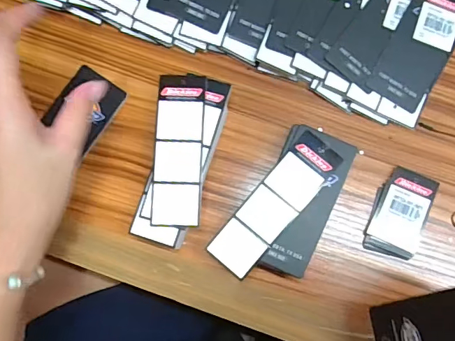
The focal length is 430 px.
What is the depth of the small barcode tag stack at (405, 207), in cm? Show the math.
Edge pixels: (413, 171), (384, 254)
Physical size ≈ 7.2 cm
Size in the image = √((413 - 384)² + (254 - 171)²) = 88 px
Depth = focal length · physical size / size in the image = 430 · 7.2 / 88 = 35.2 cm
